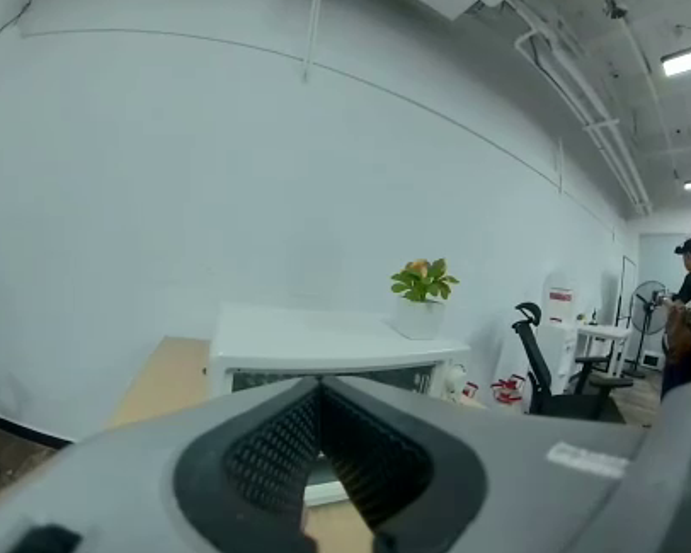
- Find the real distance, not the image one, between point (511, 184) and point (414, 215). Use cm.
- 103.6cm
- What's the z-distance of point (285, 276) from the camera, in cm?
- 110.5cm
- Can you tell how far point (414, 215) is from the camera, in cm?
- 136.8cm
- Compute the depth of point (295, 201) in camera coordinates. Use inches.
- 42.9in
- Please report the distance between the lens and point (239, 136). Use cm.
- 95.3cm
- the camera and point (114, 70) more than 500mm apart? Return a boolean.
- true
